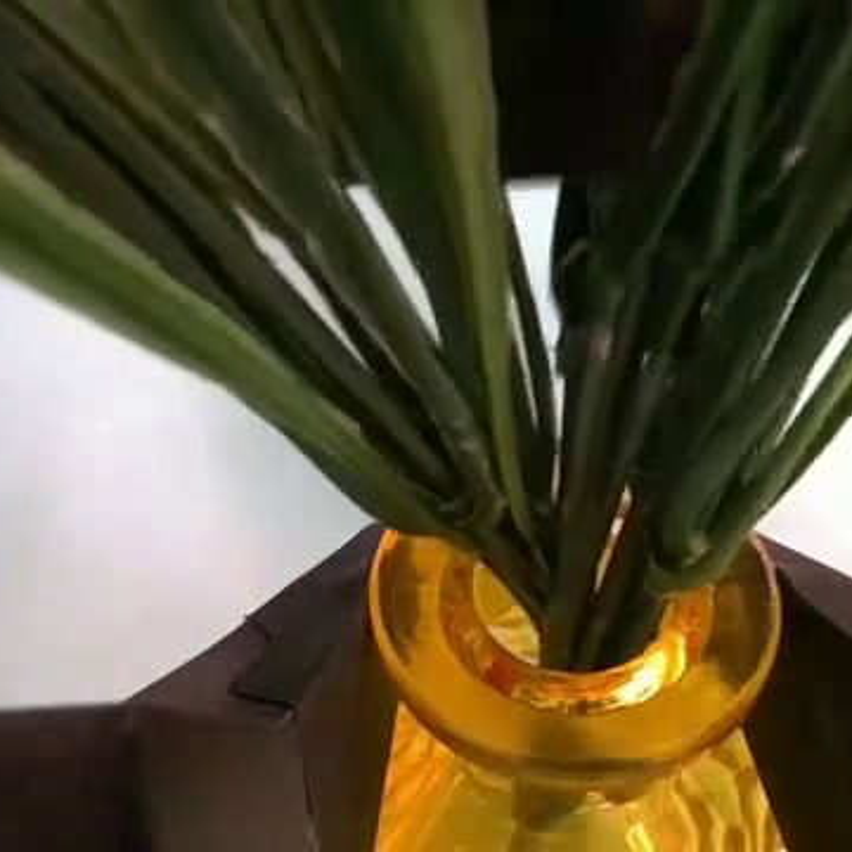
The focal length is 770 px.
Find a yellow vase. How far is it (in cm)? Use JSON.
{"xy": [569, 689], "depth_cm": 8.3}
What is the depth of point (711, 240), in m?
0.061
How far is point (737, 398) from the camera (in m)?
0.067
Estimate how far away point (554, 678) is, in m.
0.084
